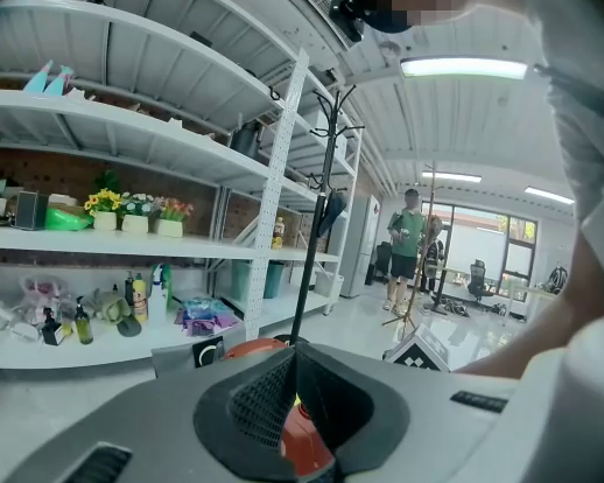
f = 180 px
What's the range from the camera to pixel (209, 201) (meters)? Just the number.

1.30

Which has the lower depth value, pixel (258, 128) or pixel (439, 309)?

pixel (258, 128)

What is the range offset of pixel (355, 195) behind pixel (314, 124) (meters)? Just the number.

2.21

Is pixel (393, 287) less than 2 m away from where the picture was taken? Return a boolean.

False

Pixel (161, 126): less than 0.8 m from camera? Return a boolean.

True

